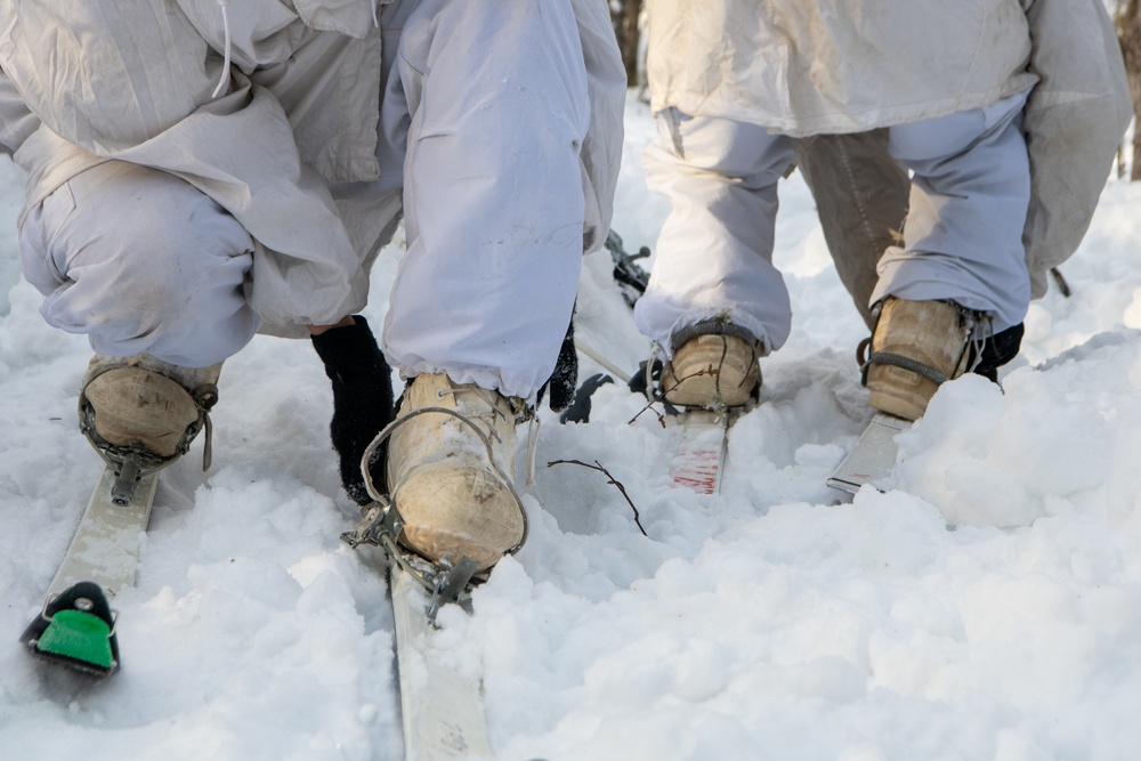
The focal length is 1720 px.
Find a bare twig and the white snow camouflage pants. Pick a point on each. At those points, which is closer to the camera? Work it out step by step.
Bare twig: at (608, 482), depth ≈ 183.9 cm
White snow camouflage pants: at (747, 207), depth ≈ 224.4 cm
Depths: 183.9 < 224.4
Closer to the camera: bare twig
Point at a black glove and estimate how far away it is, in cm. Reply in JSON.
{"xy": [357, 402], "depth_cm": 179.2}
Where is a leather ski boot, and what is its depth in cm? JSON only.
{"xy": [455, 472], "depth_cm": 155.4}
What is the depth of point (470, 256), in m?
1.580
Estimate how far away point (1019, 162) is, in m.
2.088
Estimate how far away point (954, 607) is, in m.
1.458
